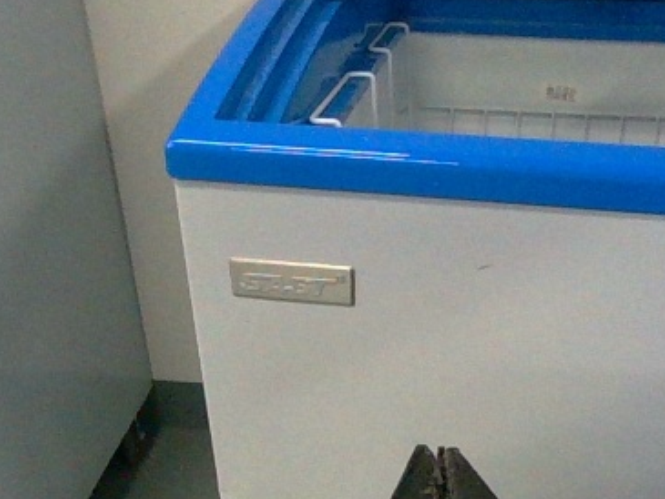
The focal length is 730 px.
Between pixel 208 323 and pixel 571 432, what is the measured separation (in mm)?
225

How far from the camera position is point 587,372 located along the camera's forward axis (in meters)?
0.395

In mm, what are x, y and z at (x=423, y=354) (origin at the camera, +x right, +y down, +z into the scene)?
(52, 60, 413)

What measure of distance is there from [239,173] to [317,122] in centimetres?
13.3

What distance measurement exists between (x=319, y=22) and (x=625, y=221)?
31.0cm

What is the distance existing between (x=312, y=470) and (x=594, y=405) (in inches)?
7.34

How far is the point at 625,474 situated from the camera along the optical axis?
1.373 ft

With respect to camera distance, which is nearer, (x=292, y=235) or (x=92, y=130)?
(x=292, y=235)

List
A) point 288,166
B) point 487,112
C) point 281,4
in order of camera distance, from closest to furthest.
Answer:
point 288,166 → point 281,4 → point 487,112

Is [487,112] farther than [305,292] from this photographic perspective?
Yes

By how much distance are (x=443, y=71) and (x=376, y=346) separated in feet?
1.744

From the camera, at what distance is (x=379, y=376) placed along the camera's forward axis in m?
0.426

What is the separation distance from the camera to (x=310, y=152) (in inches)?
14.76

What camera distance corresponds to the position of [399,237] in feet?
1.261

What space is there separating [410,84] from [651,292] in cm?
53.9

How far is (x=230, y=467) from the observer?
489 mm

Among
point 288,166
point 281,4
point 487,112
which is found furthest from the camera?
point 487,112

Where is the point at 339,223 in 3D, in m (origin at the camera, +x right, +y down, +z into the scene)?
(0.004, -0.013, 0.389)

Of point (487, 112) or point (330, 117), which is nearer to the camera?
point (330, 117)

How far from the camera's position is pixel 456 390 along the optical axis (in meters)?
0.418

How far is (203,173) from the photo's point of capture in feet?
1.290

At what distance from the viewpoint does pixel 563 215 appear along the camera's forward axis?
35.9cm

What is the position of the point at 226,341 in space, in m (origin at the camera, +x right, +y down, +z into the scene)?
(-0.064, 0.056, 0.441)
